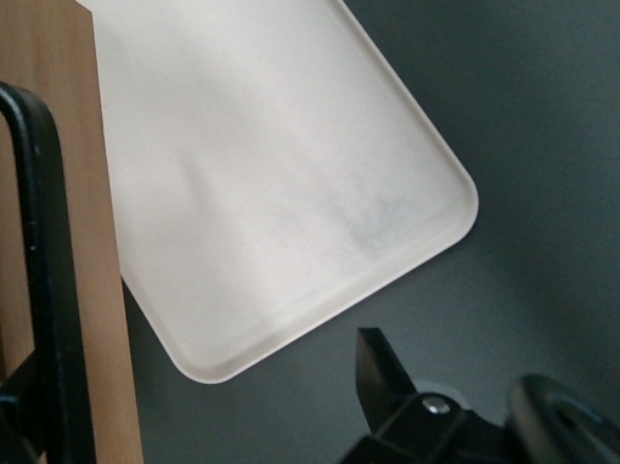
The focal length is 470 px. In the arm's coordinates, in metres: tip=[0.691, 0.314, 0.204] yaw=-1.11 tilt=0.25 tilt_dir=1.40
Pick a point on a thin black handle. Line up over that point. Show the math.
Thin black handle: pixel (60, 360)
Going straight down, the gripper lands at: (288, 246)
Gap right in the image ≈ -0.026 m
Gap up in the image ≈ 0.008 m (as if seen from straight overhead; perspective puts the point's pixel below the landing spot)
Image right, in the arm's axes = (cos(yaw), sin(yaw)) = (cos(-1.11), sin(-1.11)) = (0.445, -0.896)
Image up, in the arm's axes = (-sin(yaw), cos(yaw)) = (0.896, 0.445)
Move = gap right * image right + gap up * image up = -0.026 * (0.445, -0.896) + 0.008 * (0.896, 0.445) = (-0.004, 0.027) m
Target = tip + move = (0.691, 0.314) + (-0.004, 0.027) = (0.687, 0.341) m
Distance to move = sqrt((-0.004)^2 + 0.027^2) = 0.027 m
Lined up to begin with (within 0.02 m)? 0.027 >= 0.02, so no
